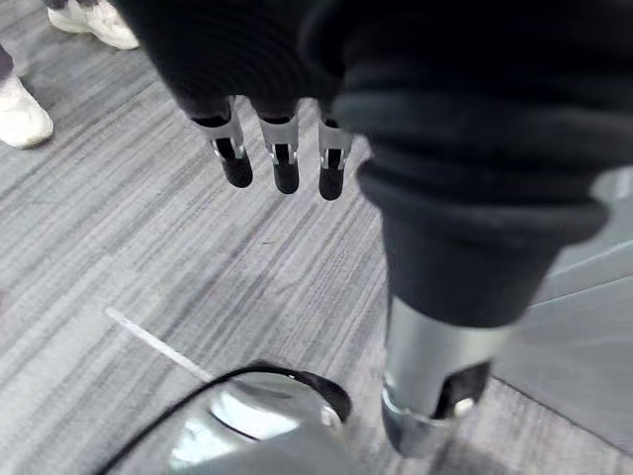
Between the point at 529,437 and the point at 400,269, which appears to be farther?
the point at 529,437

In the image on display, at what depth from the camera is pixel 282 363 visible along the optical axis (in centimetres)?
50.5

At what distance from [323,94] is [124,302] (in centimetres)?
57.9

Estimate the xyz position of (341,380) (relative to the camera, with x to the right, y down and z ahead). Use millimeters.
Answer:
(31, 225, 506)

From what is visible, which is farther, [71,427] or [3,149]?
[3,149]

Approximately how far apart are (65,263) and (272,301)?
0.368 m

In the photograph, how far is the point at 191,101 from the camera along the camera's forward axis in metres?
0.085

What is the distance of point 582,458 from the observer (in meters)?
0.498

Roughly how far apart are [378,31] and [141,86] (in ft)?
2.876

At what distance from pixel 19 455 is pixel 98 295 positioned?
24.0 centimetres

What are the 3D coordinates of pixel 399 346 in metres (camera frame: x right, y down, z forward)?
(0.017, 0.023, 0.069)

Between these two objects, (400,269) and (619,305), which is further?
(619,305)

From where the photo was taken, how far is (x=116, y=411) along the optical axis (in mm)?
451

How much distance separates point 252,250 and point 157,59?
20.70 inches

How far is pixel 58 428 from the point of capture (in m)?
0.432

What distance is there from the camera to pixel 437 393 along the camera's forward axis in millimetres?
68

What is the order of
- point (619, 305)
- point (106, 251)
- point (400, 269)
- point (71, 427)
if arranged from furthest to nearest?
point (106, 251), point (71, 427), point (619, 305), point (400, 269)

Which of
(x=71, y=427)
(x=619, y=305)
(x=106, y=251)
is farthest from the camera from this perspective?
(x=106, y=251)

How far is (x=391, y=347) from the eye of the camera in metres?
0.072

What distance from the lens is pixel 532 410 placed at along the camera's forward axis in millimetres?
521

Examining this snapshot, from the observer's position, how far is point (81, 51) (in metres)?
0.736

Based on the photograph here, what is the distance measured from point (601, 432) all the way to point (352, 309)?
0.456 metres

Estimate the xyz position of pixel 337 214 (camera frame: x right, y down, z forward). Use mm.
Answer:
(30, -71, 638)
